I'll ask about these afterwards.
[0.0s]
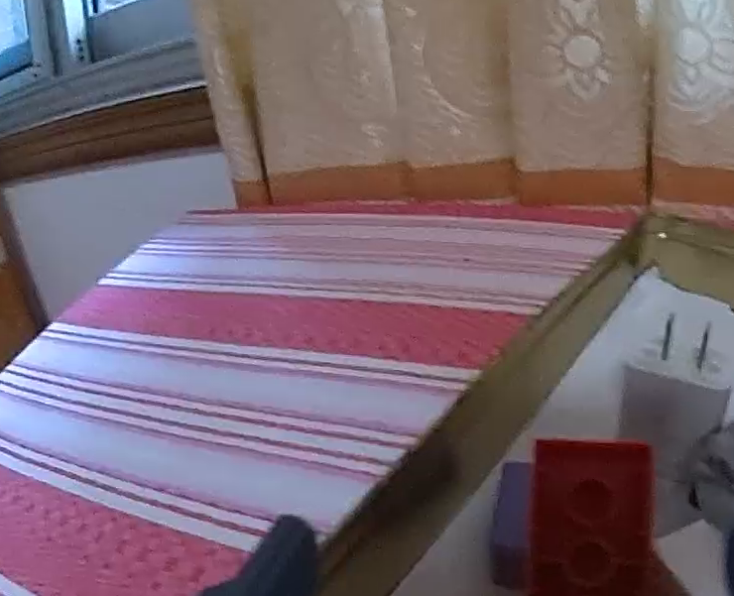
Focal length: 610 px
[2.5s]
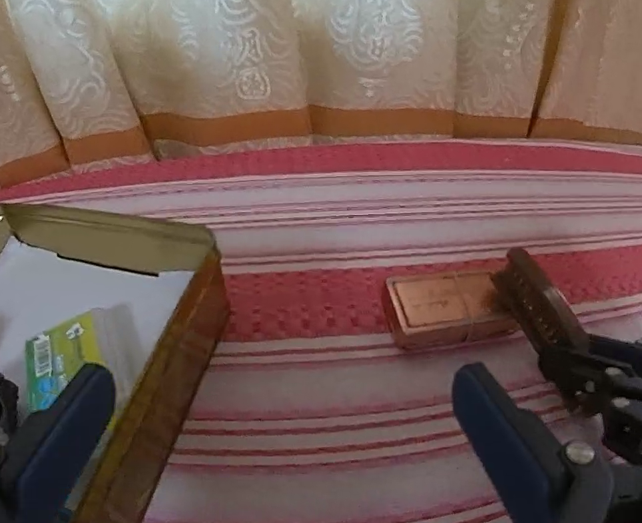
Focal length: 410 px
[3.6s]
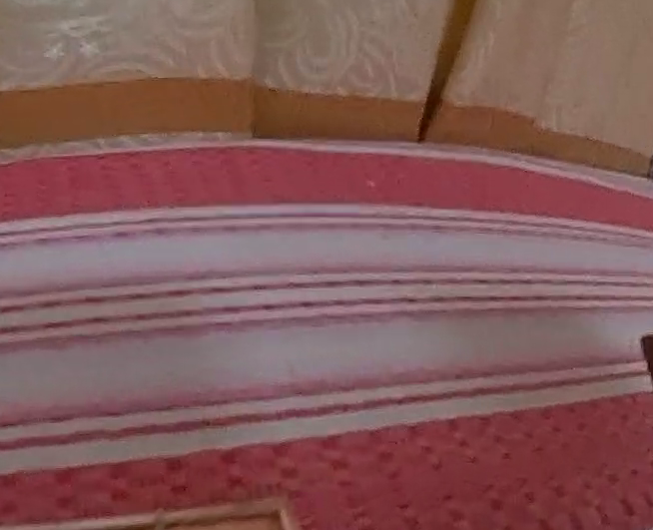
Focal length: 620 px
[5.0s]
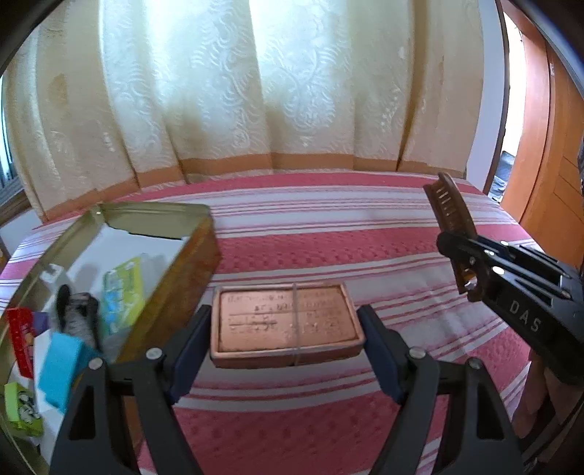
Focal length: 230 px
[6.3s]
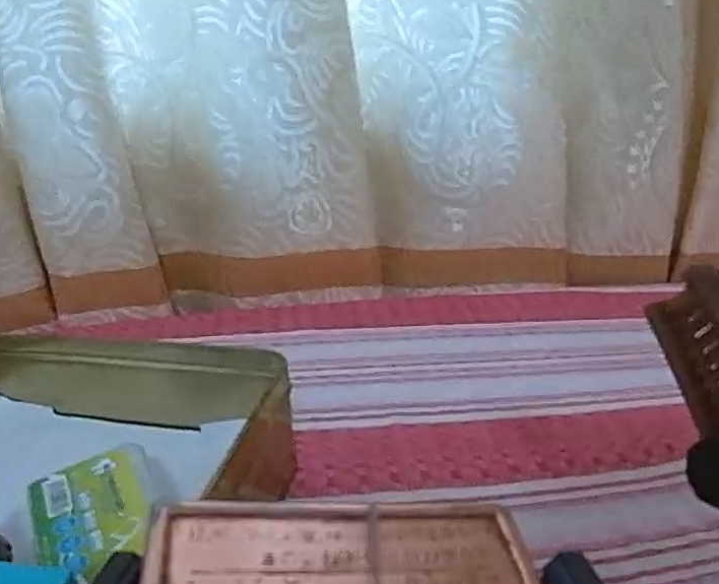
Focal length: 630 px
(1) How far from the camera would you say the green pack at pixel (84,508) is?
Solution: 192 millimetres.
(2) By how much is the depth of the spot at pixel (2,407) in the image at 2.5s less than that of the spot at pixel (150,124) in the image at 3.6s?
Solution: 141 millimetres.
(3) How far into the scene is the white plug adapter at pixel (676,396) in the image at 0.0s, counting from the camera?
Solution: 173 millimetres.
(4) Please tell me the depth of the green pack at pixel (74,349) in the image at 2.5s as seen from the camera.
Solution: 163 millimetres.
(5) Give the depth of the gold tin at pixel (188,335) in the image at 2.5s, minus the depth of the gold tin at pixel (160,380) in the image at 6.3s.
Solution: -110 millimetres.
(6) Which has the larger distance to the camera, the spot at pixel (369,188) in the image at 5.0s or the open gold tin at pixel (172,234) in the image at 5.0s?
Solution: The spot at pixel (369,188) in the image at 5.0s.
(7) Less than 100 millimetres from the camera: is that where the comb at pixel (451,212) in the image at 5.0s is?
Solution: No.
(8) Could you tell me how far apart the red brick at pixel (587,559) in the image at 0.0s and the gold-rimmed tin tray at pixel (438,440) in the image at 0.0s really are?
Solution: 56 millimetres.
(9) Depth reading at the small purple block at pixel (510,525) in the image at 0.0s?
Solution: 165 millimetres.
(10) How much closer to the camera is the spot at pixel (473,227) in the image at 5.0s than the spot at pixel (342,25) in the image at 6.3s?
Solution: 263 millimetres.
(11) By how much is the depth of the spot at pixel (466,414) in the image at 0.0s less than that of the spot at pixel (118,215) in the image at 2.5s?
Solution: 31 millimetres.
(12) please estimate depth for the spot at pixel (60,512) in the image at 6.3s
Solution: 191 millimetres.
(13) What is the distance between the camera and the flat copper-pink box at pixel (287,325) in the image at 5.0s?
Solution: 101 millimetres.
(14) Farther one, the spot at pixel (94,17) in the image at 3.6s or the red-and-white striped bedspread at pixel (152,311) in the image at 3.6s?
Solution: The spot at pixel (94,17) in the image at 3.6s.
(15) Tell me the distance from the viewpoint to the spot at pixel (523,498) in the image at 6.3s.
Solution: 246 millimetres.
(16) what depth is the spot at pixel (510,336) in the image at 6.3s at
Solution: 399 millimetres.
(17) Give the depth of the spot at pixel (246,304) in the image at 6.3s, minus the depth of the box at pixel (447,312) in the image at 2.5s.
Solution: 244 millimetres.
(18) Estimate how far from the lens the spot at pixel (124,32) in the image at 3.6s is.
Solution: 248 millimetres.
